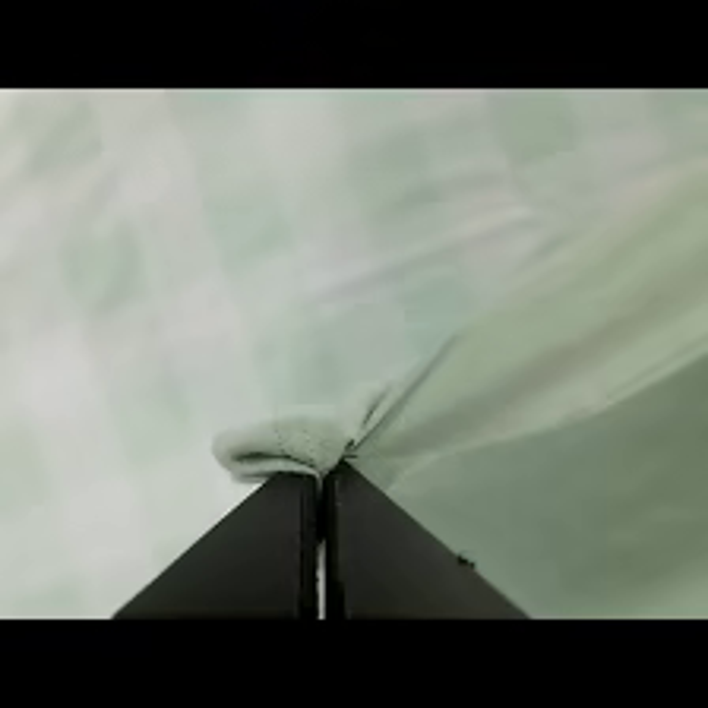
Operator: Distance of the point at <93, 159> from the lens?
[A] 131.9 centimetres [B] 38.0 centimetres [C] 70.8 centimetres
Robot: B
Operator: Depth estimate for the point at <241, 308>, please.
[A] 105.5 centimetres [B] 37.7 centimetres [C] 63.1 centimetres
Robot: B
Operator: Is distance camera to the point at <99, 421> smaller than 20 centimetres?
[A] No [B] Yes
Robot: A
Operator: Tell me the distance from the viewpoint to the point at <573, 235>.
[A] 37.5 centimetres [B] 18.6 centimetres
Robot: A
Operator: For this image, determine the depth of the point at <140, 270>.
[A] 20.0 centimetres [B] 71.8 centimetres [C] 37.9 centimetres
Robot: C
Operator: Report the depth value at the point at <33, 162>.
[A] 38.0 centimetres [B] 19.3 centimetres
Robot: A
